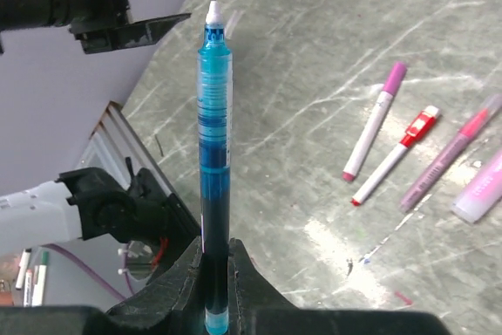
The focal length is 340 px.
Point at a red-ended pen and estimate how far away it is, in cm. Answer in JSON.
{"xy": [425, 120], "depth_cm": 30.6}
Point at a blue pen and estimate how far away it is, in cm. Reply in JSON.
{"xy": [214, 55], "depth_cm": 8.6}
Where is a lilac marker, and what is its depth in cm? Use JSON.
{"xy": [392, 84], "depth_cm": 33.1}
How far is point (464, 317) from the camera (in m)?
0.275
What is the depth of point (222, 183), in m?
0.106
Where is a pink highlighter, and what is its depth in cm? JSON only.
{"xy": [481, 193], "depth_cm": 26.9}
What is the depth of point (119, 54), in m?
0.615
